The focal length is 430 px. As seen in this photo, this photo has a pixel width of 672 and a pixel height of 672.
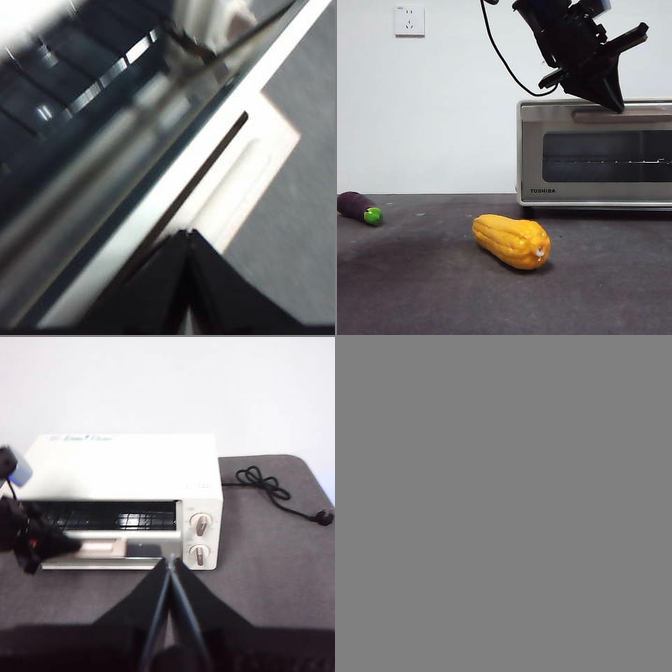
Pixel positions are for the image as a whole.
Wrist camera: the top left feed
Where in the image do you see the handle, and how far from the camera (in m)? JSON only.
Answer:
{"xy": [250, 180], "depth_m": 0.164}

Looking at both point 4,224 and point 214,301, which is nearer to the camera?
point 214,301

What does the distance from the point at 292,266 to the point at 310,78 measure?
0.167m

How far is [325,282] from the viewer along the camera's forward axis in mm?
297

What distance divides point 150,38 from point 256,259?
0.166 metres

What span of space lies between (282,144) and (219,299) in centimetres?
10.0

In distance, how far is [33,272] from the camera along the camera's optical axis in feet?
0.699

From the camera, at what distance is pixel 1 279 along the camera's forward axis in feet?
0.699

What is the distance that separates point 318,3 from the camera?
14.3 centimetres

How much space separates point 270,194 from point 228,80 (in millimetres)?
198

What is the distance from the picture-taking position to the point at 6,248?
218 millimetres

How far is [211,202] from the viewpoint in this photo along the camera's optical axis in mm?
156

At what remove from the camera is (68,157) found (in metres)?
0.237

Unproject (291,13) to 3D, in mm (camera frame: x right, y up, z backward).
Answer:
(42, 52, -143)

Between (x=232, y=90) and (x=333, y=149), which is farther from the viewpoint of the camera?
(x=333, y=149)

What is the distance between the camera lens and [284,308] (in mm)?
289

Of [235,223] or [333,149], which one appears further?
[333,149]

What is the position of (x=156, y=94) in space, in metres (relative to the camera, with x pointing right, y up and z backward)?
(-0.006, 0.043, -0.251)
